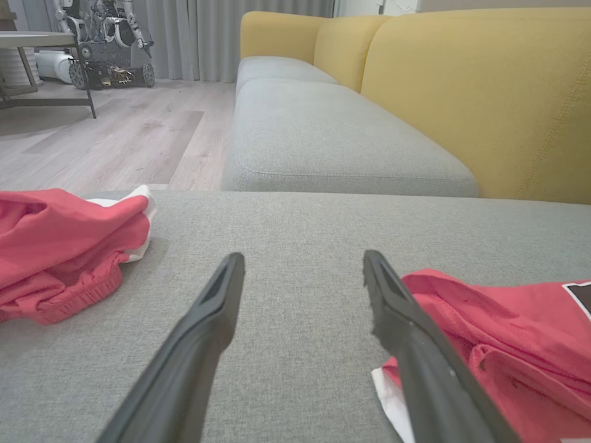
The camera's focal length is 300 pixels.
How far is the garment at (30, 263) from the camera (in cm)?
20.8
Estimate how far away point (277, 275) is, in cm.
26.9
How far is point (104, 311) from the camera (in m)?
0.229
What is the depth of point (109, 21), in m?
2.574
